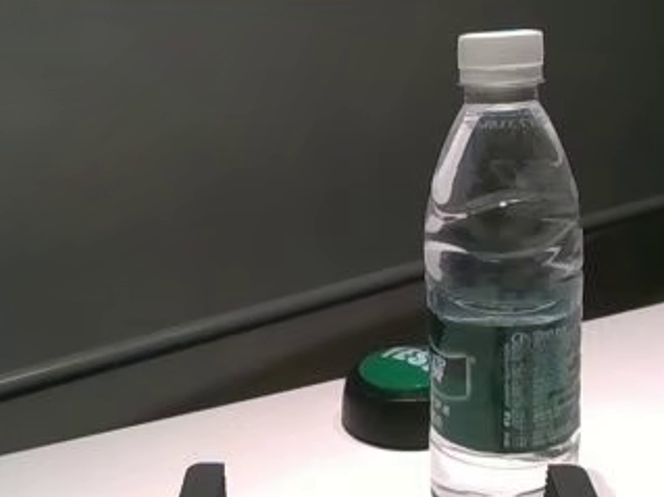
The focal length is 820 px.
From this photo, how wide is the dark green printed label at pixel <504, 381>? Roughly 5.6 centimeters
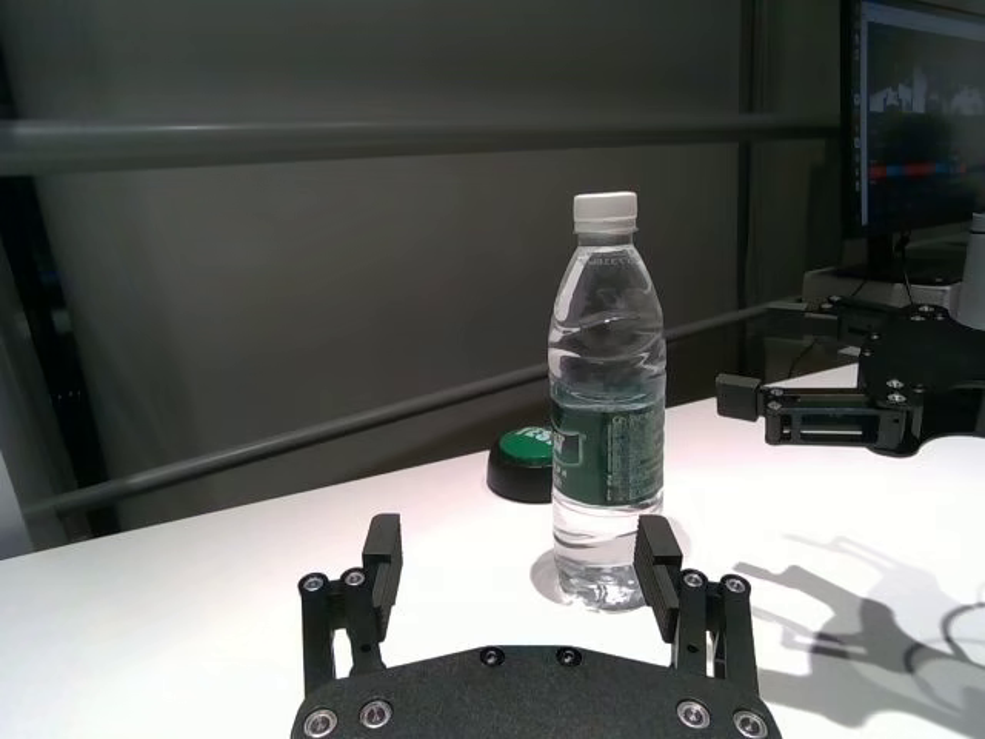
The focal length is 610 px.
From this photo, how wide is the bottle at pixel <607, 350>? Roughly 5.8 centimeters
